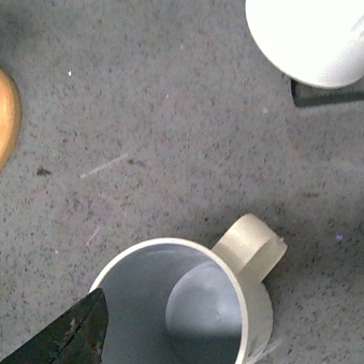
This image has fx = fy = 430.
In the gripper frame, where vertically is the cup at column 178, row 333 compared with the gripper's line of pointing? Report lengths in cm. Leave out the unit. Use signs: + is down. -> +15.0
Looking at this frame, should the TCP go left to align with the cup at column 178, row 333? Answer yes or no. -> Yes
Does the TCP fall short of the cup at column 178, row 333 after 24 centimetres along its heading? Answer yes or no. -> No
